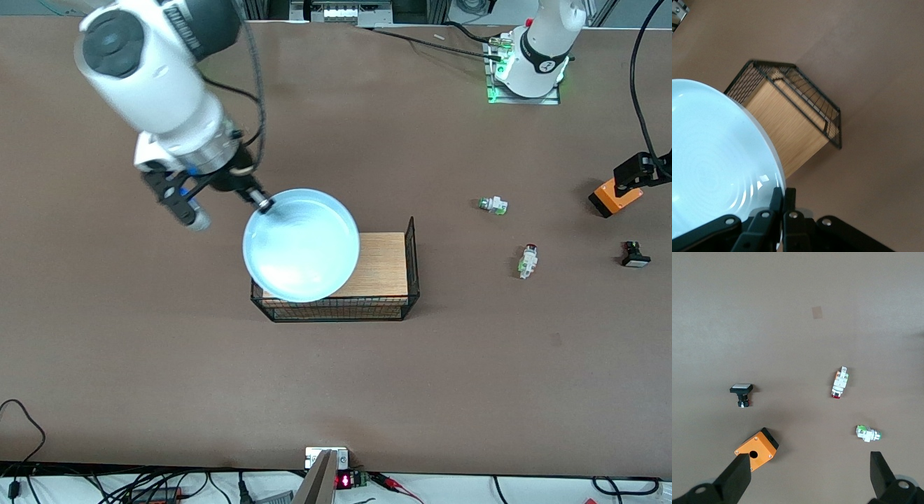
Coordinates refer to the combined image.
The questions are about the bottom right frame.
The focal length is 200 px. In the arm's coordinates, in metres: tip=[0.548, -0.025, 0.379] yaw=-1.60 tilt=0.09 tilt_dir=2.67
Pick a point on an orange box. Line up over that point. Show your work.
Orange box: pixel (757, 449)
Where the gripper would land: (826, 378)
Offset right in the picture ~ -0.175 m
Offset up in the picture ~ -0.168 m
Picture right, in the arm's axes = (cos(yaw), sin(yaw)) = (cos(-1.60), sin(-1.60)) = (-0.029, -1.000)
Picture up, in the arm's axes = (-sin(yaw), cos(yaw)) = (1.000, -0.029)
Move = offset right * picture right + offset up * picture up = -0.175 * (-0.029, -1.000) + (-0.168) * (1.000, -0.029) = (-0.163, 0.180) m
New position = tip + move = (0.548, -0.025) + (-0.163, 0.180) = (0.385, 0.155) m
Distance to move = sqrt((-0.163)**2 + 0.180**2) = 0.243 m
Lined up before moving (within 0.02 m)? 0.243 >= 0.02, so no
